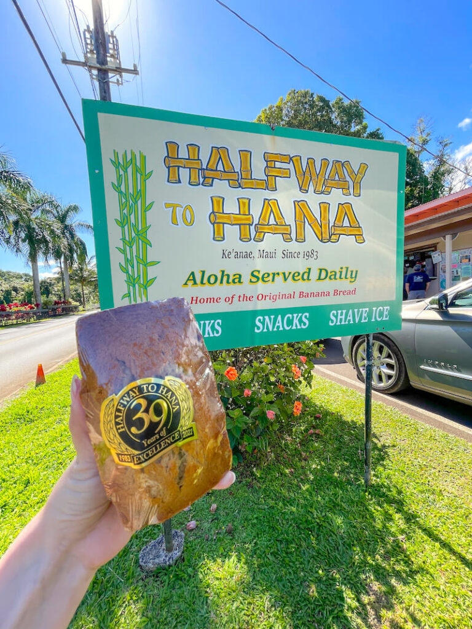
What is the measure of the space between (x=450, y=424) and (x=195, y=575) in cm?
287

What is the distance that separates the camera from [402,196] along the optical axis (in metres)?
2.02

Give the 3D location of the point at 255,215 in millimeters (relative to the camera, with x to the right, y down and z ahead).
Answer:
(114, -583, 1664)

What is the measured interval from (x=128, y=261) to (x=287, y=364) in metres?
1.44

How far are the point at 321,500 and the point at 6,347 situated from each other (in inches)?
422

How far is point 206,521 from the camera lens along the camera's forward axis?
184 cm

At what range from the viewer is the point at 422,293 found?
27.6ft

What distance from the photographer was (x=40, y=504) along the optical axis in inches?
79.0

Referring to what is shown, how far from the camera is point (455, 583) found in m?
1.42

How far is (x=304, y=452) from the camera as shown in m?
2.47

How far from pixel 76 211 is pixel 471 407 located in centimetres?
3475

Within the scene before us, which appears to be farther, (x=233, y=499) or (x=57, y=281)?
(x=57, y=281)

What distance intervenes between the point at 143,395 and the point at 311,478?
1.93 m

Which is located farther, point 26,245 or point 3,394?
point 26,245

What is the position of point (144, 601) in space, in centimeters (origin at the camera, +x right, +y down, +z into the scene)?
(-45, 139, 137)

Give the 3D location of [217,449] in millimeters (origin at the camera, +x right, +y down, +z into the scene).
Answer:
(-56, 420, 877)

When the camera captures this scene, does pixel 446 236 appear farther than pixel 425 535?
Yes

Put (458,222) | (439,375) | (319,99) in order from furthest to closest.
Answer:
(319,99) > (458,222) > (439,375)

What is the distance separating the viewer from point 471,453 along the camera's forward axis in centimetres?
242

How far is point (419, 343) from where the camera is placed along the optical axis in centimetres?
320

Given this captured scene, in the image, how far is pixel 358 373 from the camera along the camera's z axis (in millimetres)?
4082

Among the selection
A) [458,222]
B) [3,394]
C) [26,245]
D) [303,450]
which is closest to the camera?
[303,450]

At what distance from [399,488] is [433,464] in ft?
1.62
